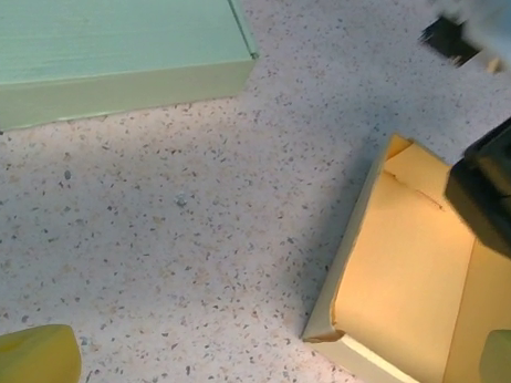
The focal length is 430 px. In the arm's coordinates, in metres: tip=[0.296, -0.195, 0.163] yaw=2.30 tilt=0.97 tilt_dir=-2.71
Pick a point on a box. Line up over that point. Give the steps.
Box: at (90, 21)
Where the gripper would land: (164, 373)
Gap right in the picture ≈ -0.066 m
Gap up in the picture ≈ 0.173 m
Picture right, in the arm's axes = (cos(yaw), sin(yaw)) = (cos(2.30), sin(2.30)) = (-0.666, 0.746)
Picture up, in the arm's axes = (-sin(yaw), cos(yaw)) = (-0.746, -0.666)
Move = gap right × picture right + gap up × picture up = -0.066 × (-0.666, 0.746) + 0.173 × (-0.746, -0.666) = (-0.085, -0.164) m
Target = tip + move = (0.296, -0.195) + (-0.085, -0.164) = (0.211, -0.359) m
Length of the move = √((-0.085)² + (-0.164)²) = 0.185 m
Lined up already (within 0.02 m)? 0.185 ≥ 0.02, so no
